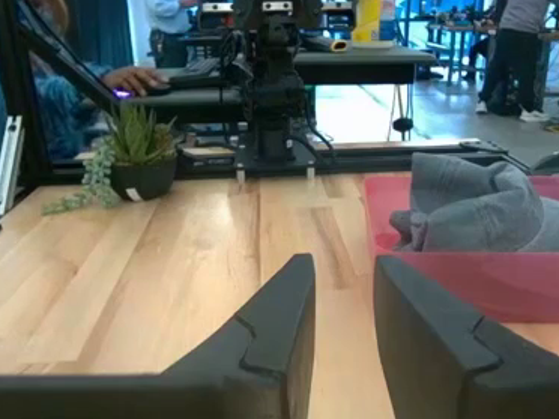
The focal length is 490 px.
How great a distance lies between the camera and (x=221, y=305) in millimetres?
442

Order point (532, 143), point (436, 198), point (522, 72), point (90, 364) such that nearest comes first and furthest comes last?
point (90, 364) < point (436, 198) < point (532, 143) < point (522, 72)

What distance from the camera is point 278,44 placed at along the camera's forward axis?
602 millimetres

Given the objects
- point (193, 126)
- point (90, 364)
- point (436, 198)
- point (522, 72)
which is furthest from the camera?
point (522, 72)

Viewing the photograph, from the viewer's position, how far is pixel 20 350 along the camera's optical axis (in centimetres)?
39.5

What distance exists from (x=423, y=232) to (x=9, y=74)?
2.012 feet

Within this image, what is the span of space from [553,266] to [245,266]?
0.282m

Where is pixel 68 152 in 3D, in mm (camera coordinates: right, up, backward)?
(-359, 98, -845)

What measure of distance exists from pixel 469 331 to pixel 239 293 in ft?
1.309

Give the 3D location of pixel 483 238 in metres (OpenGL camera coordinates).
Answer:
(0.161, -0.022, -0.378)

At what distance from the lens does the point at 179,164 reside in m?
0.766

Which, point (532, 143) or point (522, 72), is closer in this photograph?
point (532, 143)

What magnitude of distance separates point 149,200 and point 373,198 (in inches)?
12.23

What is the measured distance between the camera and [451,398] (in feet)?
0.223

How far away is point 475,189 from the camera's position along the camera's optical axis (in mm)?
440

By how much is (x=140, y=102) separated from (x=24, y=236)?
548 mm

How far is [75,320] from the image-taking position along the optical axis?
43.1 centimetres

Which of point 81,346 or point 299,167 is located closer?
point 81,346

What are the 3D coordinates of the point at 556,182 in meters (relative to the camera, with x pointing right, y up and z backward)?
(0.308, 0.030, -0.524)

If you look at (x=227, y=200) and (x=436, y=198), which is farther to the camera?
(x=227, y=200)

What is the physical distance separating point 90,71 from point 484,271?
612 mm

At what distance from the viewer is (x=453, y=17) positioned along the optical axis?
14.206ft

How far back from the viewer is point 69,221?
62.6cm
